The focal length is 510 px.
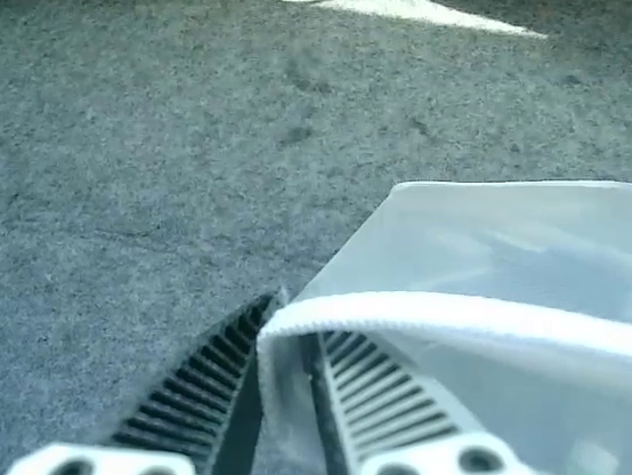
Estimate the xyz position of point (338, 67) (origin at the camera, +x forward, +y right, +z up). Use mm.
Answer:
(290, 13, 96)

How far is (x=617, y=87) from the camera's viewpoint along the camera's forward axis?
0.281m

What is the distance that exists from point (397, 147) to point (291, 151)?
57 mm

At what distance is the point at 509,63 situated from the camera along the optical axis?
286 mm

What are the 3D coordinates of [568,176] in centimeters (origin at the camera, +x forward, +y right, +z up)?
(26.8, 12.9, 3.1)

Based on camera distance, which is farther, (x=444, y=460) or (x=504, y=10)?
(x=504, y=10)

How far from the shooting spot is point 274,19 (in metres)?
0.299

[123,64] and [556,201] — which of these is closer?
[556,201]

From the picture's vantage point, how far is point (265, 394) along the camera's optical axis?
0.111 meters

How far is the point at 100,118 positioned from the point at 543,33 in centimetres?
25.3

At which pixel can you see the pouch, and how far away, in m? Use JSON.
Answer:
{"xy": [499, 244], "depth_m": 0.243}

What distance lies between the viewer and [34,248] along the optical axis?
268mm

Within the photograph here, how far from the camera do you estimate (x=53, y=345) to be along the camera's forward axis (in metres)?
0.256

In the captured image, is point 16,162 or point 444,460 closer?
point 444,460

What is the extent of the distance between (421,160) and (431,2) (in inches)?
3.92

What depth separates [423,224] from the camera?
0.250 m

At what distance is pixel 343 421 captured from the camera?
0.288 feet

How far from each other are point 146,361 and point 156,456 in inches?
7.49
